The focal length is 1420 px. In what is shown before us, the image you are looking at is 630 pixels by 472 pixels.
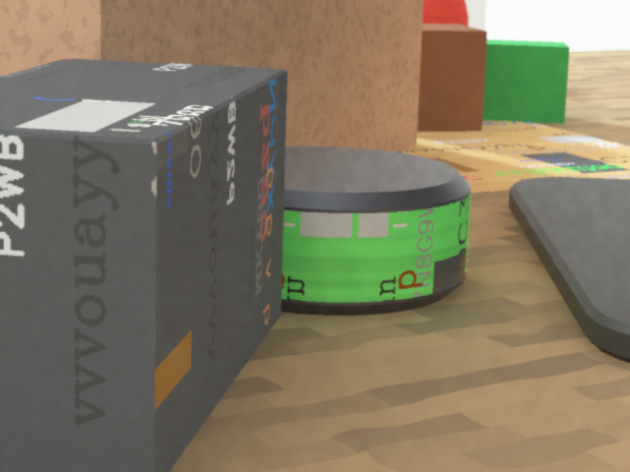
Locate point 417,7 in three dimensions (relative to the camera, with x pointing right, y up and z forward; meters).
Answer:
(0.049, 0.108, 0.671)

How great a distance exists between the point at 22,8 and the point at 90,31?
0.92 inches

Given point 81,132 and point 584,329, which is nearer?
point 81,132

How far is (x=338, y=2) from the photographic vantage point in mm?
574

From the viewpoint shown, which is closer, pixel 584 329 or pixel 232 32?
pixel 584 329

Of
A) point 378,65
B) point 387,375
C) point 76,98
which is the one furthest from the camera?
point 378,65

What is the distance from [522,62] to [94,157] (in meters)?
0.541

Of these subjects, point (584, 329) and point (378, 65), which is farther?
point (378, 65)

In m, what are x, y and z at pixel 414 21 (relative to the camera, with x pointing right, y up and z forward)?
(0.047, 0.101, 0.669)

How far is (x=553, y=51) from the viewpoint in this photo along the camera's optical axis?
2.523ft

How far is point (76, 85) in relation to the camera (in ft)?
1.080

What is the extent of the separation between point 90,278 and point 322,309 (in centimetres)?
13.7

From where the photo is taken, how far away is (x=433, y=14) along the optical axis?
93.1 cm

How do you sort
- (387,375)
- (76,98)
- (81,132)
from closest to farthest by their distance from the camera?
1. (81,132)
2. (76,98)
3. (387,375)

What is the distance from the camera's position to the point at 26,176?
261 millimetres

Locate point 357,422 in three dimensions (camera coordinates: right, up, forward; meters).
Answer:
(0.009, -0.041, 0.314)

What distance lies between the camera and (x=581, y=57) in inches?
45.39

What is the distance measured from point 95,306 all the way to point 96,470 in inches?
1.29

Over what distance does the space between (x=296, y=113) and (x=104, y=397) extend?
29.1cm

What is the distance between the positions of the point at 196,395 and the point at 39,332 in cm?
4.4

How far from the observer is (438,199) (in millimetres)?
399

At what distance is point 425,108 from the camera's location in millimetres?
729

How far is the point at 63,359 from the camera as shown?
268 mm
